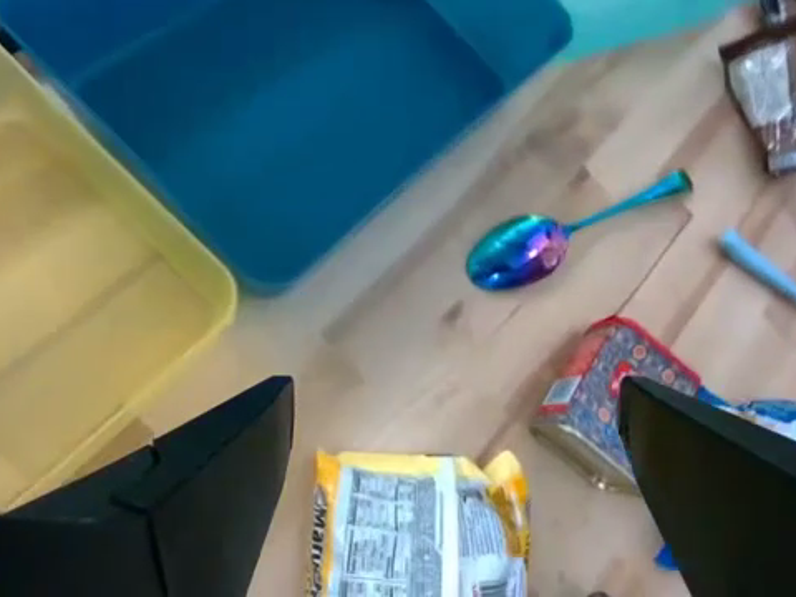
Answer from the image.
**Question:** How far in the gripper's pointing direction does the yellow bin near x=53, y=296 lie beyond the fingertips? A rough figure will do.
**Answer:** 0.16 meters.

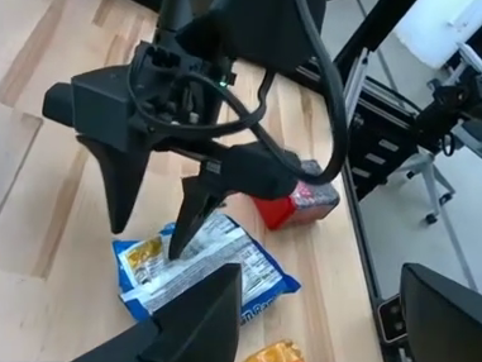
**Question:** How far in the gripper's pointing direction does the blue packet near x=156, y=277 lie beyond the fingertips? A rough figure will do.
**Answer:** 0.16 meters.

